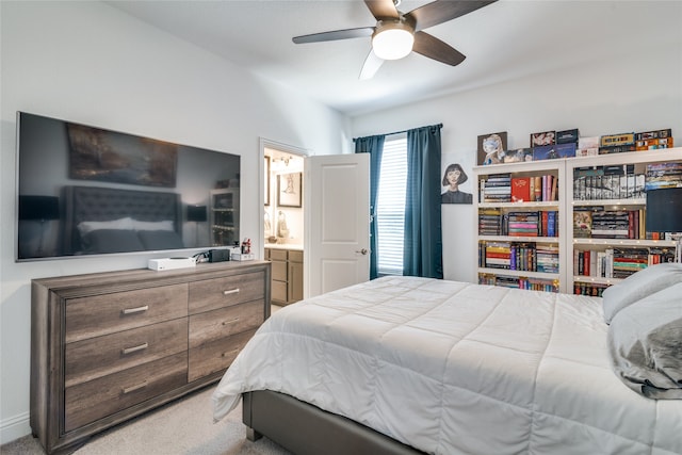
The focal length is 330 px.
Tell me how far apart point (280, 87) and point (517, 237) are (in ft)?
9.52

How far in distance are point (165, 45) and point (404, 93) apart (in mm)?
2432

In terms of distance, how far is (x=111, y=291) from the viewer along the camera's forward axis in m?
1.92

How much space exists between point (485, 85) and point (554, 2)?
1.40 m

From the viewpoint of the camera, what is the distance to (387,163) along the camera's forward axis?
4312 mm

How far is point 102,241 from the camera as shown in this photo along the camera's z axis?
2160 mm

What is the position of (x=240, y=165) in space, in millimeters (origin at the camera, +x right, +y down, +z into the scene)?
(-955, -586, 3131)

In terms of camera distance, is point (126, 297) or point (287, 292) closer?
point (126, 297)

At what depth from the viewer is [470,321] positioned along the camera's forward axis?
1.63 m

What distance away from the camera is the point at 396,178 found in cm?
423

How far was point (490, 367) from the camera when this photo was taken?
118cm

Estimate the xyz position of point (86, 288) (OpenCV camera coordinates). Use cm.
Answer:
(-140, 34, 182)

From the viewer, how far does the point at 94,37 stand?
2213 mm

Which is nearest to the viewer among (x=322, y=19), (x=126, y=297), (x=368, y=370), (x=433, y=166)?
(x=368, y=370)

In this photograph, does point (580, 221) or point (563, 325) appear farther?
point (580, 221)

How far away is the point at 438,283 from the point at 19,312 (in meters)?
2.72

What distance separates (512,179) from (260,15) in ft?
8.69

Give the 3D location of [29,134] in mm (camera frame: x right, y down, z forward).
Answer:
(-1734, -516, 1836)

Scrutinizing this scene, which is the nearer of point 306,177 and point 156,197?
point 156,197

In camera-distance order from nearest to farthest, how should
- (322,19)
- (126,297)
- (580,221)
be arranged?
(126,297) → (322,19) → (580,221)

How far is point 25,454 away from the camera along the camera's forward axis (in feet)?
5.79

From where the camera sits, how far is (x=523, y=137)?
135 inches

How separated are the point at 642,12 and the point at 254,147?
128 inches
